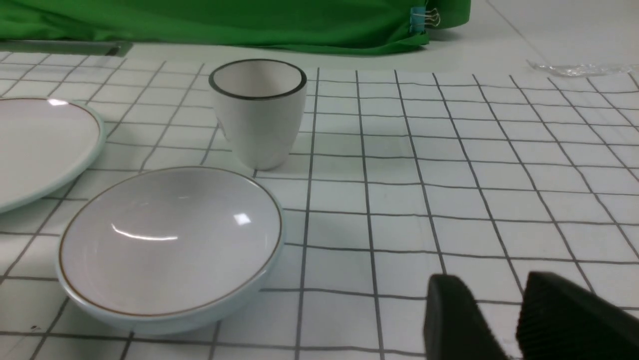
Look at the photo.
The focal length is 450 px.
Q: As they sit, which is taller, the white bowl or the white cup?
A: It's the white cup.
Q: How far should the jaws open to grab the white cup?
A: Approximately 2.7 inches.
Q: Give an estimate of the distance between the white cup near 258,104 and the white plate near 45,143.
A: Close to 8.4 inches.
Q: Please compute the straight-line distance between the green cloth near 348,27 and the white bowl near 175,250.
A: Somewhere around 16.3 inches.
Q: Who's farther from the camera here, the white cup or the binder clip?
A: That would be the binder clip.
